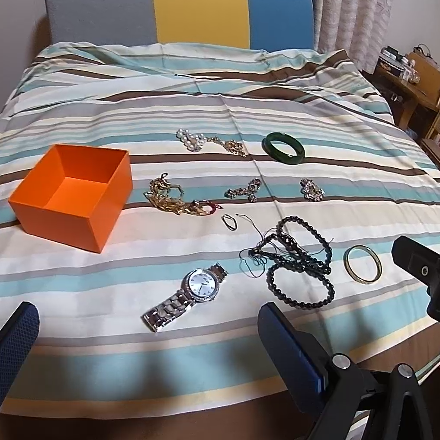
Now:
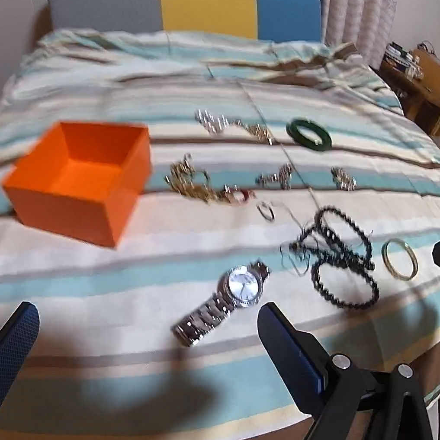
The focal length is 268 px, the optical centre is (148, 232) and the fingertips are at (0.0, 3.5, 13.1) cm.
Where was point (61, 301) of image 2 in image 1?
[57, 295]
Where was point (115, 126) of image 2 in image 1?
[102, 149]
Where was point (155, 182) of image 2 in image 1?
[136, 196]
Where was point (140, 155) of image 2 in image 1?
[123, 174]
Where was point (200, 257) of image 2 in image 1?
[168, 261]
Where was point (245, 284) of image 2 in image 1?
[204, 283]
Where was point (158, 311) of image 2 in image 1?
[132, 303]
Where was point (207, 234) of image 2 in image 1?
[176, 242]
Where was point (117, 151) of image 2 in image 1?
[103, 172]
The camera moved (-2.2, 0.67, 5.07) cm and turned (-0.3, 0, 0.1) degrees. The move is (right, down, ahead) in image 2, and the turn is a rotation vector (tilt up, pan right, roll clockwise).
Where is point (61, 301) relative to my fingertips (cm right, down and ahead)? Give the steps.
In image 1: (57, 295)
Lens distortion: small
Corrected for the turn = (57, 295) rotated by (0.3, 0, -0.1) degrees = (57, 294)
Parallax in y = 294 − 301 = -7 px, too small to triangulate
Estimated depth ≈ 19.6 cm
Right of the camera ≈ -6.8 cm
Down from the camera ≈ 5.4 cm
From the fingertips = (right, down, depth) − fingertips = (-6.8, 5.4, 19.6) − (0.0, 3.5, 13.1) = (-6.8, 1.9, 6.5) cm
Would closing now pinch that exact spot? no
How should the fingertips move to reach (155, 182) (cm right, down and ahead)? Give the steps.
In image 1: (136, 196)
Lens distortion: small
Corrected for the turn = (136, 196) rotated by (0.3, 0, -0.1) degrees = (136, 195)
Parallax in x = 136 − 155 = -19 px
Pixels from centre = 136 − 148 = -12 px
Depth = (focal length × move right − pixels from centre × move ahead) ÷ parallax = (268 × (-2.2) − (-12) × 5.07) ÷ (-19) = (-589.6 − (-60.84)) ÷ (-19) = -528.76 ÷ (-19) = 27.8 cm
Right of the camera = (x − centre x) × depth ÷ focal length = (155 − 148) × 27.8 ÷ 268 = 0.7 cm
Down from the camera = (y − centre y) × depth ÷ focal length = (182 − 232) × 27.8 ÷ 268 = -5.2 cm
From the fingertips = (right, down, depth) − fingertips = (0.7, -5.2, 27.8) − (0.0, 3.5, 13.1) = (0.7, -8.7, 14.7) cm
Would closing now pinch that exact spot? no
